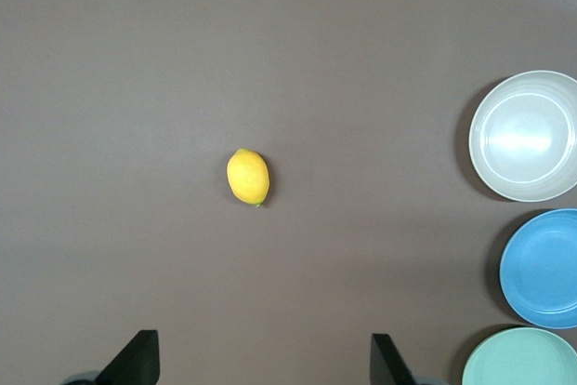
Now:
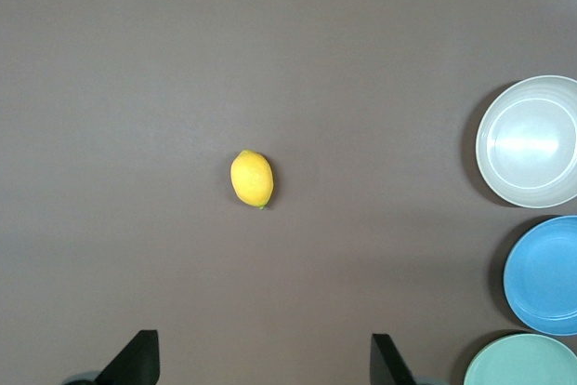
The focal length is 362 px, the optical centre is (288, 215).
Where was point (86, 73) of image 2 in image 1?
[84, 75]
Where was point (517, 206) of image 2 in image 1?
[512, 201]
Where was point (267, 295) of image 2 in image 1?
[265, 293]
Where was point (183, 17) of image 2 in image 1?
[178, 19]
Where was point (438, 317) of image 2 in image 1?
[435, 313]
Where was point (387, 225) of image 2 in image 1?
[383, 221]
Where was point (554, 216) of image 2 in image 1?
[548, 209]
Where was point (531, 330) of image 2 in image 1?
[529, 324]
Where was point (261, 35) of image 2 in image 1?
[255, 36]
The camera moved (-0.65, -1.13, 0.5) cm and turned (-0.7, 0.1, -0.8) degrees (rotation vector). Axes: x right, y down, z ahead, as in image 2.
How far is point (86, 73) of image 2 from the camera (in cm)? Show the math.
Same point in image 1: (84, 75)
Lens distortion: small
Corrected for the turn = (84, 75) rotated by (0.7, -0.1, 0.8) degrees = (84, 67)
Parallax in y = 67 - 73 = -6 px, too small to triangulate
Estimated depth ≈ 57.6 cm
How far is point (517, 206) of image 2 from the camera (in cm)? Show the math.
Same point in image 1: (512, 201)
Lens distortion: small
Corrected for the turn = (512, 201) rotated by (0.7, -0.1, 0.8) degrees = (511, 200)
Parallax in x = 511 - 517 = -6 px, too small to triangulate
Estimated depth ≈ 58.0 cm
